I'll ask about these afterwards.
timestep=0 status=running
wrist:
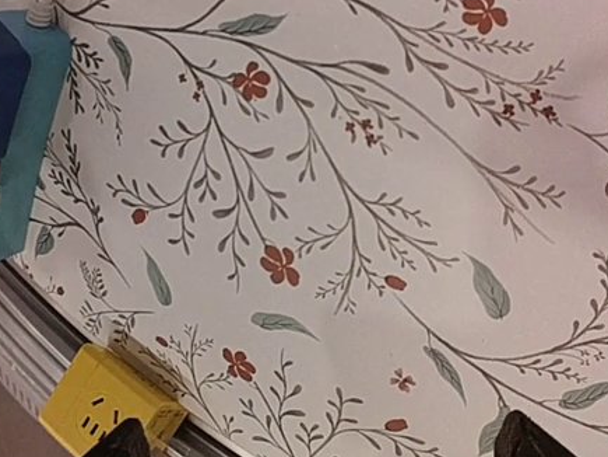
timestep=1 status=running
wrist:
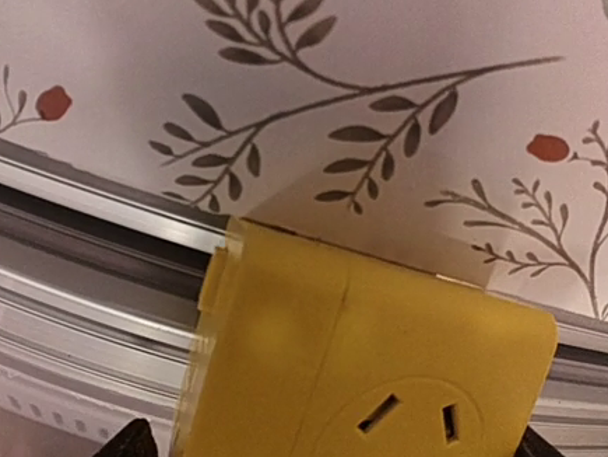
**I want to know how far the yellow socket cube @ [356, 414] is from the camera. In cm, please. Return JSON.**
{"value_cm": 7.6}

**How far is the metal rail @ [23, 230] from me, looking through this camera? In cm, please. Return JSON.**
{"value_cm": 11.1}

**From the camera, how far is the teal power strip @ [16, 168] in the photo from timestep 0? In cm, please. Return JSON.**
{"value_cm": 23.0}

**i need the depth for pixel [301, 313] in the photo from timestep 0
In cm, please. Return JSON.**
{"value_cm": 19.8}

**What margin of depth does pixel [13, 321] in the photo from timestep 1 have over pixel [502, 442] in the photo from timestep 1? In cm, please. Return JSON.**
{"value_cm": 4.9}

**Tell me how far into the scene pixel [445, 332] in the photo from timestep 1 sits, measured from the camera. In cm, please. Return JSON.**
{"value_cm": 7.6}

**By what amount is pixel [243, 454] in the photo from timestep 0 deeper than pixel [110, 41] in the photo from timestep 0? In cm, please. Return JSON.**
{"value_cm": 7.3}

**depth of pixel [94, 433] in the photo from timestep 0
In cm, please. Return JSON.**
{"value_cm": 22.8}

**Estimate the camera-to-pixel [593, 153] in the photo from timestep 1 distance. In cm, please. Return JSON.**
{"value_cm": 7.5}

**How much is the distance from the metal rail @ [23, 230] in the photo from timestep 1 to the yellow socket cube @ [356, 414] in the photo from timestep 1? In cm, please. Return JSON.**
{"value_cm": 9.4}

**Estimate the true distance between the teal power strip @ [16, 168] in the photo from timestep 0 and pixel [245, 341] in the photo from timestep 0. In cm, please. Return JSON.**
{"value_cm": 15.6}

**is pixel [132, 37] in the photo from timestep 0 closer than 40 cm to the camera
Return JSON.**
{"value": true}

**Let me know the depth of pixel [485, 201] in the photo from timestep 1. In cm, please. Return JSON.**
{"value_cm": 8.4}

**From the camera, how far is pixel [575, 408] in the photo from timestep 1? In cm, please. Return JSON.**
{"value_cm": 15.6}

